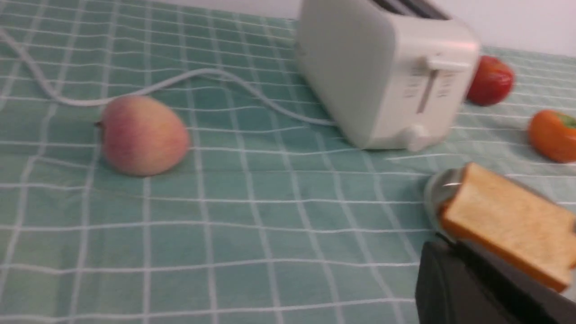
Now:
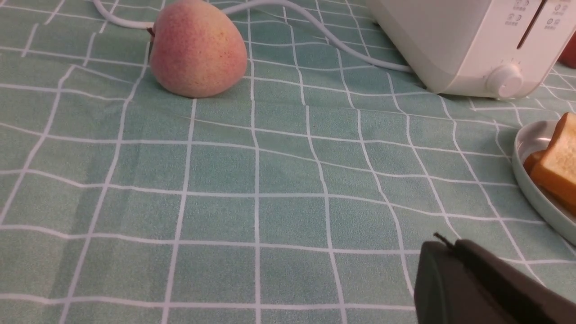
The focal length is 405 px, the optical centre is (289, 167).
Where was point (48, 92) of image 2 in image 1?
[14, 188]
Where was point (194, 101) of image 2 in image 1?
[146, 179]
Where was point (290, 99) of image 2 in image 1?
[233, 166]
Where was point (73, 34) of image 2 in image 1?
[26, 120]
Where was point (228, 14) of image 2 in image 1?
[172, 83]
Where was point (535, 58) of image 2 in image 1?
[435, 116]
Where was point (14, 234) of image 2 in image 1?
out of view
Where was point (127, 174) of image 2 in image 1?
[95, 257]
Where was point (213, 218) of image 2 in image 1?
[174, 293]
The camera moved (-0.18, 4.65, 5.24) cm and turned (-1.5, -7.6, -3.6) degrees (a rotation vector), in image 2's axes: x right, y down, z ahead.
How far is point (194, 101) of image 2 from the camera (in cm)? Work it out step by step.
Same point in image 1: (146, 179)
Lens distortion: small
With the camera's turn undone = (146, 179) rotated by (1.5, 7.6, 3.6) degrees = (204, 161)
Shift in y = 161 - 101 = 60 px
Pixels from centre = 161 - 167 = -6 px
Depth = (focal length * move down - pixels from centre * move ahead) / shift = (405 * 4.65 - (-6) * 5.24) / 60 = (1883.25 - (-31.44)) / 60 = 1914.69 / 60 = 31.9 cm
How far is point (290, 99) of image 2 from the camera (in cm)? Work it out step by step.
Same point in image 1: (233, 166)
Lens distortion: small
With the camera's turn undone = (233, 166) rotated by (1.5, 7.6, 3.6) degrees = (288, 154)
Shift in y = 154 - 99 = 55 px
Pixels from centre = 154 - 167 = -13 px
Depth = (focal length * move down - pixels from centre * move ahead) / shift = (405 * 4.65 - (-13) * 5.24) / 55 = (1883.25 - (-68.12)) / 55 = 1951.37 / 55 = 35.5 cm
